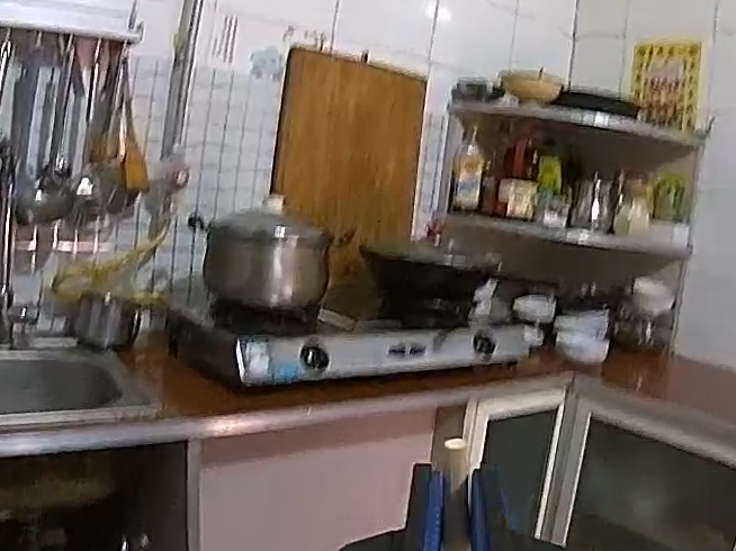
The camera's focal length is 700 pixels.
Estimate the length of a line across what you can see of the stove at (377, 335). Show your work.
Real span ~ 77.5 cm
Opposite edges: (167, 331), (527, 339)
Span in the image = sqrt((527 - 167)**2 + (339 - 331)**2) = 360 px
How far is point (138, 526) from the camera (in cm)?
115.6
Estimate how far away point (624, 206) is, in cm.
190.3
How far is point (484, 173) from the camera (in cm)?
197.5
